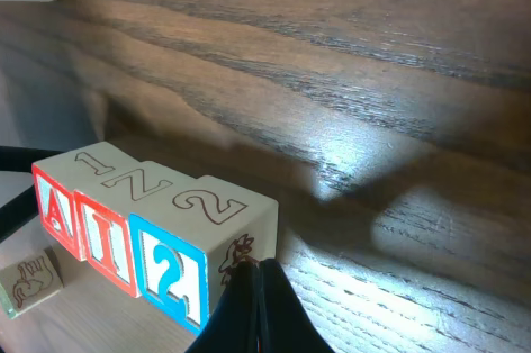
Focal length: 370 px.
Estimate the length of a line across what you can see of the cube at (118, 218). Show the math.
True span ≈ 3.9 cm
Edge pixels: (95, 269), (145, 162)
Apparent span = √((145 − 95)² + (269 − 162)²) = 118 px
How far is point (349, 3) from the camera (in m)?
0.076
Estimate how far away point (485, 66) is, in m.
0.065
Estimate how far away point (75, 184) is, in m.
0.118
